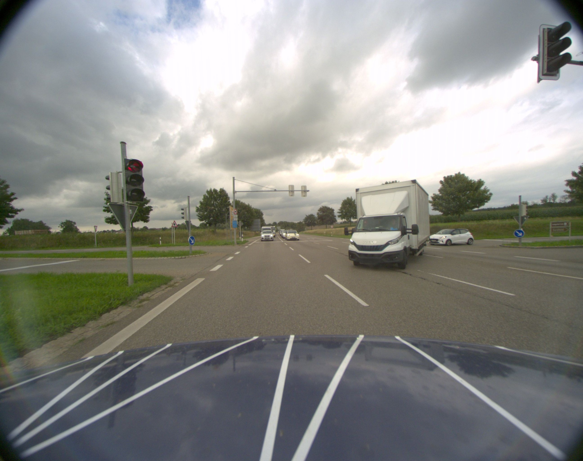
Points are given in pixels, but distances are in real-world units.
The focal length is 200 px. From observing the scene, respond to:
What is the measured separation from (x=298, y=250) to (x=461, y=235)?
14.5 m

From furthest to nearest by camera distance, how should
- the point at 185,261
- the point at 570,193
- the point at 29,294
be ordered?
the point at 570,193
the point at 185,261
the point at 29,294

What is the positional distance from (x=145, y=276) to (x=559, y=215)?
6483 centimetres

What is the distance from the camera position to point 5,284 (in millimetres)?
5966

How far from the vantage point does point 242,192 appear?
23.0 metres

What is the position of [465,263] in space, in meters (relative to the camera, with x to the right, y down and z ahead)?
(8.09, 1.41, 9.61)

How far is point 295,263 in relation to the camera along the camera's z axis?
1000cm

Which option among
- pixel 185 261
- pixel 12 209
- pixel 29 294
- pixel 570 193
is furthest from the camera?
pixel 570 193

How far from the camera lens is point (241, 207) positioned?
203ft

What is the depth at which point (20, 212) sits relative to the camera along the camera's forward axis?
2653 cm

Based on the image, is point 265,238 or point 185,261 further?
point 265,238

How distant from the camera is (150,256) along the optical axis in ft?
41.3

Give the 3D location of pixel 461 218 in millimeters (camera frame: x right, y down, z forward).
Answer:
(37637, -3255, 45635)

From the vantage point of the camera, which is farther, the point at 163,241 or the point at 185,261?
the point at 163,241

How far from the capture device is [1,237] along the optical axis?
2910cm

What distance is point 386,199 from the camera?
947cm

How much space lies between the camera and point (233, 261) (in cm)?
1127

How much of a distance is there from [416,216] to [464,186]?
3652 centimetres

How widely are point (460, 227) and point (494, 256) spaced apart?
70.8ft

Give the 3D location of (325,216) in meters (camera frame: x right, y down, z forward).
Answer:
(12.80, -6.34, 79.11)

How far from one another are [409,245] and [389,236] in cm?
174

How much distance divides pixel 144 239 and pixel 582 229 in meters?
59.1

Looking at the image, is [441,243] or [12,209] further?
[12,209]
